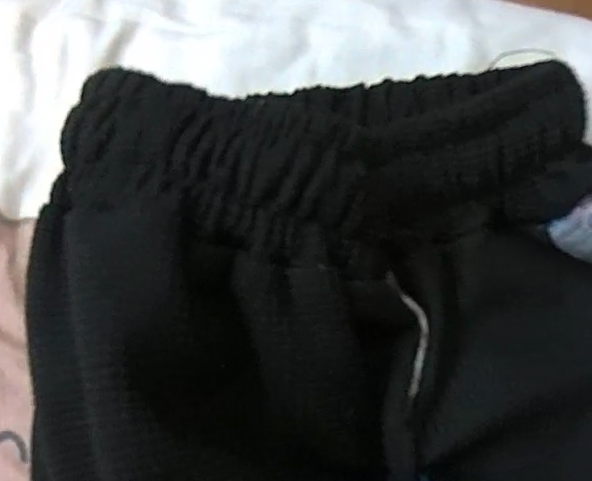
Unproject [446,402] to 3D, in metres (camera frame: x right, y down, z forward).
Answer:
(0.037, 0.040, 0.141)

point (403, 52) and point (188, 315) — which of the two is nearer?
point (188, 315)

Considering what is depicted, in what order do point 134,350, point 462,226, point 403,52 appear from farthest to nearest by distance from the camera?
1. point 403,52
2. point 462,226
3. point 134,350

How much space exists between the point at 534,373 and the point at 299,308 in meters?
0.06

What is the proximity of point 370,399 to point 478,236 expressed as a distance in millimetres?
57

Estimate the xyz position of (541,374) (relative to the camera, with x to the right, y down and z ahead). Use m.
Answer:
(0.063, 0.034, 0.143)

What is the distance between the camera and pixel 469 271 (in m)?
0.16

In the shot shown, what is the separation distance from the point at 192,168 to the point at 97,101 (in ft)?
0.11

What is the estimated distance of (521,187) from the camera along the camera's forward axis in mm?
159

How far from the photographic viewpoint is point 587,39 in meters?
0.20

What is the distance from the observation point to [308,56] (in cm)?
21.8

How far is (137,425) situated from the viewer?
0.383 ft

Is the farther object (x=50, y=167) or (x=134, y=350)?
(x=50, y=167)

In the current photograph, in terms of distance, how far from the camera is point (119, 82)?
0.491 ft

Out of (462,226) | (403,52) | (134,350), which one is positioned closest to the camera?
(134,350)

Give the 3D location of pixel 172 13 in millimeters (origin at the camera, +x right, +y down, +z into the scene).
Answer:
(-54, -97, 240)

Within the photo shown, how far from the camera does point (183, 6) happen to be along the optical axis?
0.24 meters

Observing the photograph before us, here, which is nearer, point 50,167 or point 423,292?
point 423,292

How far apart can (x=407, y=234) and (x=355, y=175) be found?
0.078ft

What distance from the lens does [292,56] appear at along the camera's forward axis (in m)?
0.22

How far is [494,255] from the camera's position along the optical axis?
16.0 centimetres
